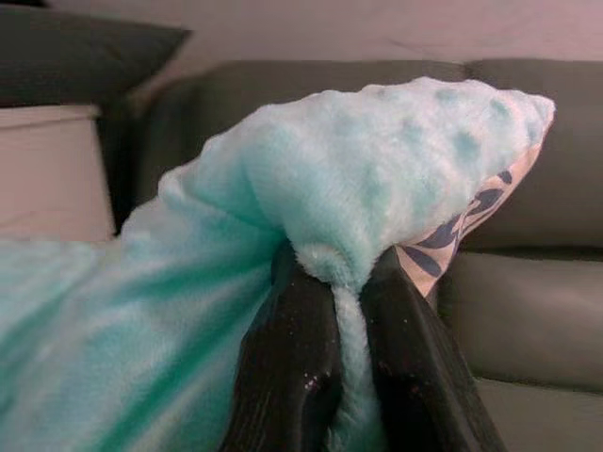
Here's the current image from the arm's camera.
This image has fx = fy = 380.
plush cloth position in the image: (x=357, y=179)
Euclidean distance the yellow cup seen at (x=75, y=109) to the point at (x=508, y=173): No yellow cup visible.
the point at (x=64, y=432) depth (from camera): 75 mm.
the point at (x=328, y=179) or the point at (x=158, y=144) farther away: The point at (x=158, y=144).
